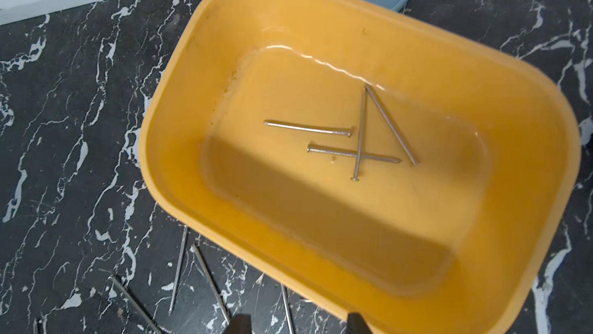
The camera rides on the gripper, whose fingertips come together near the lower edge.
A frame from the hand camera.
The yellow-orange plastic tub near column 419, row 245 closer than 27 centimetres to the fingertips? yes
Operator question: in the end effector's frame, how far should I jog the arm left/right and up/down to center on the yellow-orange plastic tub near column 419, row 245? 9.2 centimetres to the right, 5.1 centimetres down
